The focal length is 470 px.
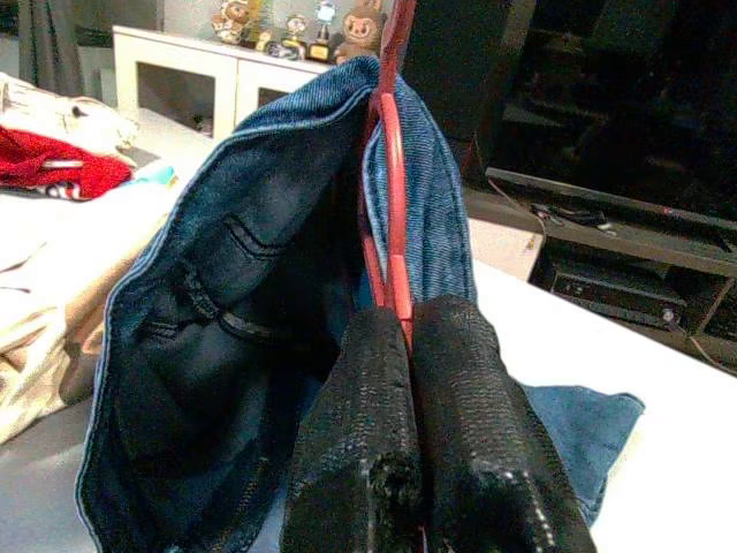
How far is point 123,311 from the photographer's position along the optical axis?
177mm

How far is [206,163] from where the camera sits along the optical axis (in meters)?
0.152

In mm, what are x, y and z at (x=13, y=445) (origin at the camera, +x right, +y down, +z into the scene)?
(-214, 102, 274)

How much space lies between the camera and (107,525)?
0.194 m

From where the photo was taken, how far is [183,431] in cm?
23.2

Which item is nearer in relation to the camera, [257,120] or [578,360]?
[257,120]

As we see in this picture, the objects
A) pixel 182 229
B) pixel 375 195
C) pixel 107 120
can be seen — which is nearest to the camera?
pixel 375 195

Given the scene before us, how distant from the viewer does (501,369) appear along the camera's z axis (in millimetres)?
71

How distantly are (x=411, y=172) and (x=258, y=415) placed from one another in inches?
6.87

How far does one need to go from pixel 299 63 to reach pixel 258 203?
121.4 cm

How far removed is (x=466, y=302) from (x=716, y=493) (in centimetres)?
40.4

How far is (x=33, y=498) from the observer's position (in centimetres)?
24.7

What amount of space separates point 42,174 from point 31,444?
0.470 meters

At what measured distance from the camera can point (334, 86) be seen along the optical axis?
0.476 feet

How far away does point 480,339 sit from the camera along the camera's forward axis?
77mm

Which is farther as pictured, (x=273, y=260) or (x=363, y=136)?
(x=273, y=260)

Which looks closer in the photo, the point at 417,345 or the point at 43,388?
the point at 417,345

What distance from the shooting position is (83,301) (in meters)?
0.262

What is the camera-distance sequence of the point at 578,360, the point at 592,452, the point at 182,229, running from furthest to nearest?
the point at 578,360
the point at 592,452
the point at 182,229

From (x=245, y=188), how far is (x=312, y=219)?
0.036 metres

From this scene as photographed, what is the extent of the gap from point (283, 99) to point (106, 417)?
144mm

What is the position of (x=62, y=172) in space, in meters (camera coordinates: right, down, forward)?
(-0.417, -0.138, 0.619)

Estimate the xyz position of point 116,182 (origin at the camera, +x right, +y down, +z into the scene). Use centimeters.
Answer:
(-37.0, -13.3, 66.8)
